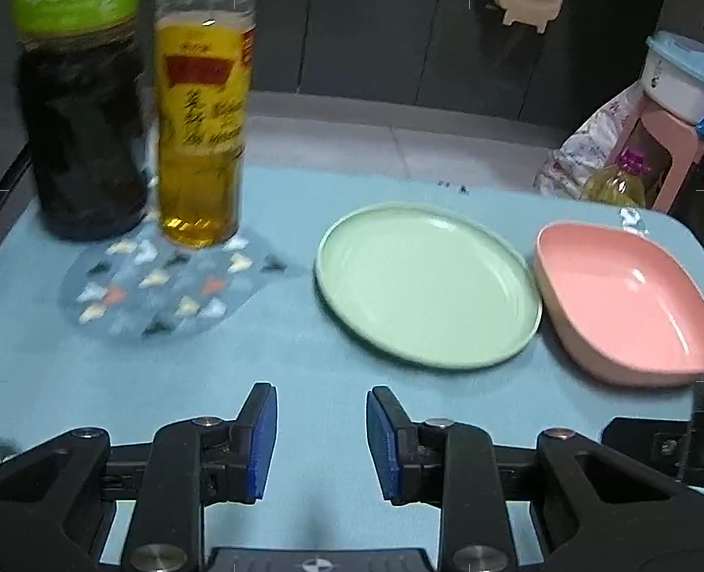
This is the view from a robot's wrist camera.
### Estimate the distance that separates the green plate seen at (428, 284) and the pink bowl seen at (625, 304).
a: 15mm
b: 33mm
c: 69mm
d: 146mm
d

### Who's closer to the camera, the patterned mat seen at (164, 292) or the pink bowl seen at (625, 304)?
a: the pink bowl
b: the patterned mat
b

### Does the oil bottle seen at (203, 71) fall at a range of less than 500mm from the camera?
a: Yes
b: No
a

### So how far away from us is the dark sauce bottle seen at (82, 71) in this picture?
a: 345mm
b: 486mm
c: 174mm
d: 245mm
d

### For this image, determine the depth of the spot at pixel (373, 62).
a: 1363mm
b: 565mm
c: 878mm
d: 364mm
a

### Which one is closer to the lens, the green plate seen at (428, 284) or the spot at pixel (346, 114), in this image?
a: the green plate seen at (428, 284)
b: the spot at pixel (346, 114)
a

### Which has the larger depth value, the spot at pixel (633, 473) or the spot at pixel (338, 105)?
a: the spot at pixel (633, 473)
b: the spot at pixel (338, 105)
b

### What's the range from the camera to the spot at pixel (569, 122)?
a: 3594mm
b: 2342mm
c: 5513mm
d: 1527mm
d

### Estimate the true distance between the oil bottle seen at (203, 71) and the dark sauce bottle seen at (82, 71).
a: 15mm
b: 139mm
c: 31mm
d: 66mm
d

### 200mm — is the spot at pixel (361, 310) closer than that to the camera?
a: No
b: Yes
a

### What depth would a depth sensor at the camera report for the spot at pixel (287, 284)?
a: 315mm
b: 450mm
a

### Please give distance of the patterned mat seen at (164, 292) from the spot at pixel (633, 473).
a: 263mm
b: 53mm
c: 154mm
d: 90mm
a

